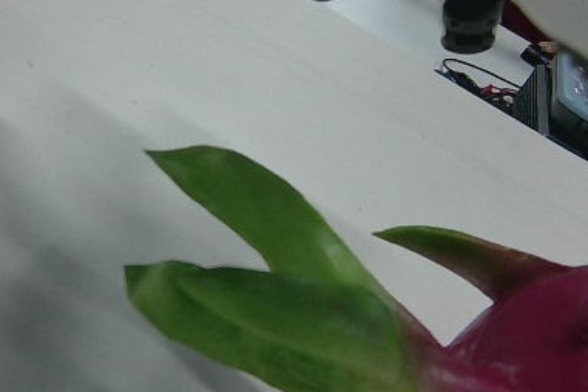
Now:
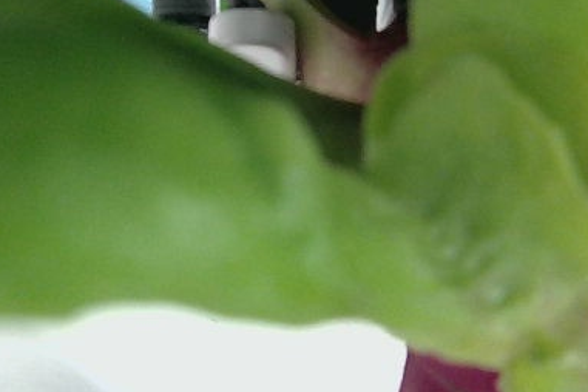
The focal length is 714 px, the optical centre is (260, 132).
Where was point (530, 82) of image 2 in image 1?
out of view
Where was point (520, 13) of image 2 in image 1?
out of view
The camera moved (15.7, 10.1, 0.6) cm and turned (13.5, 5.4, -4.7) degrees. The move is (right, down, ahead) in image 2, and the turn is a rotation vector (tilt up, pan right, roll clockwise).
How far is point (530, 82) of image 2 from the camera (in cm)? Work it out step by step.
Match in image 1: out of view, so can't triangulate
Estimated depth ~ 8.4 cm
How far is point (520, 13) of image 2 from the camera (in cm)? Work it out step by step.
Match in image 1: out of view, so can't triangulate
Estimated depth ~ 8.3 cm
